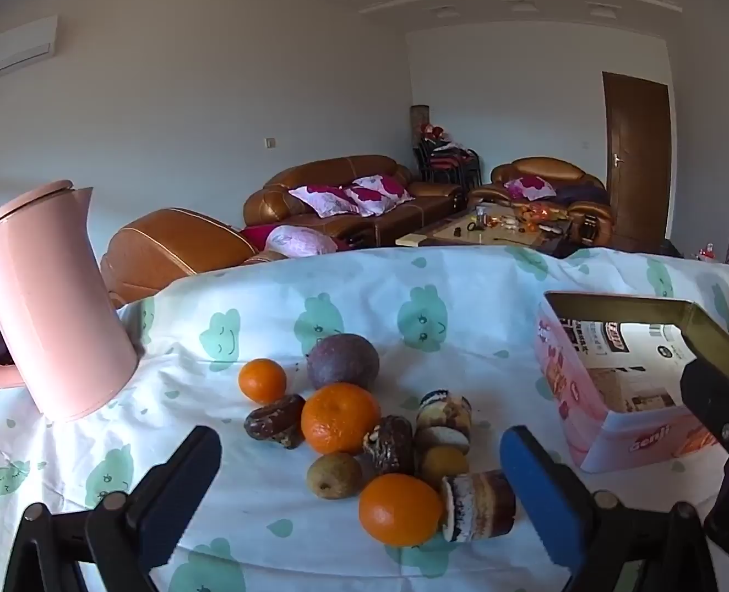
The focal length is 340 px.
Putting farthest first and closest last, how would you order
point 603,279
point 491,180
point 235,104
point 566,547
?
point 491,180
point 235,104
point 603,279
point 566,547

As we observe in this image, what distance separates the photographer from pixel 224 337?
29.8 cm

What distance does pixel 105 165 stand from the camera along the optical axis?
5.145ft

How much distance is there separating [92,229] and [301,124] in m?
2.030

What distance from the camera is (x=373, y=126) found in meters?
3.618

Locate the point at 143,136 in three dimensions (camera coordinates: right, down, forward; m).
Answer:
(-1.470, -1.137, 1.739)

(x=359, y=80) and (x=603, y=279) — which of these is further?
(x=359, y=80)

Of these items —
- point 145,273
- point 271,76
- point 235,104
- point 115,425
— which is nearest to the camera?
point 115,425

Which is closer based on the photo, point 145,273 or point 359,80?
point 145,273

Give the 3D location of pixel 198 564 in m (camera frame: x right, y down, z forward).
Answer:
(-0.087, 0.135, 0.116)

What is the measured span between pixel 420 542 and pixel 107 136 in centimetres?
248.6

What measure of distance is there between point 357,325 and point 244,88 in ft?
9.249

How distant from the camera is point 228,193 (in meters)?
2.405

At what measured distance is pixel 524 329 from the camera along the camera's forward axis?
281 millimetres

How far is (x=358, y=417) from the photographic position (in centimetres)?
17.9

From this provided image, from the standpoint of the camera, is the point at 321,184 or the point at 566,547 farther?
the point at 321,184

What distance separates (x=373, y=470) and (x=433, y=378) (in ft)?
0.296

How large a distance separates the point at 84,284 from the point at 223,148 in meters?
2.474

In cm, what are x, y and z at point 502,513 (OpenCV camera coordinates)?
(6.1, 9.2, 11.4)

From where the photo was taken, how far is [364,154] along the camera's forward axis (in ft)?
11.683

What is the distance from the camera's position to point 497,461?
0.553ft

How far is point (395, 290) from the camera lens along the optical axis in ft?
0.977

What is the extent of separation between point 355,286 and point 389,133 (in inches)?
162.03
